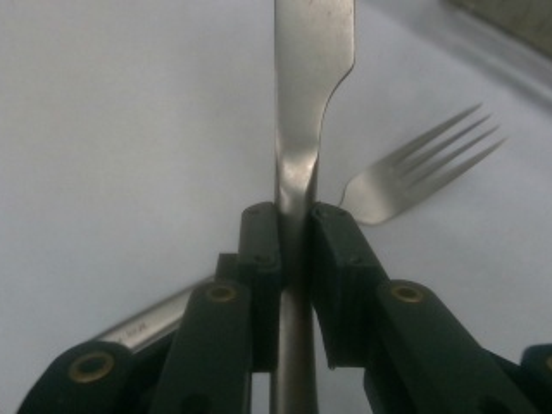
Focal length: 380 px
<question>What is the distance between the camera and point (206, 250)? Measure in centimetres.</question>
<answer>15.8 cm</answer>
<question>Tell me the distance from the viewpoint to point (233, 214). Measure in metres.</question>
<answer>0.161 m</answer>
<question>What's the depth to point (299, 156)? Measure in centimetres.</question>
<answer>8.8 cm</answer>
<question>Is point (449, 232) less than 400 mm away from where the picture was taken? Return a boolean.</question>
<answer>true</answer>
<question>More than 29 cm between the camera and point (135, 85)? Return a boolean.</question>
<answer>false</answer>
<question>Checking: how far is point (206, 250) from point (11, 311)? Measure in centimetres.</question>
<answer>8.7 cm</answer>
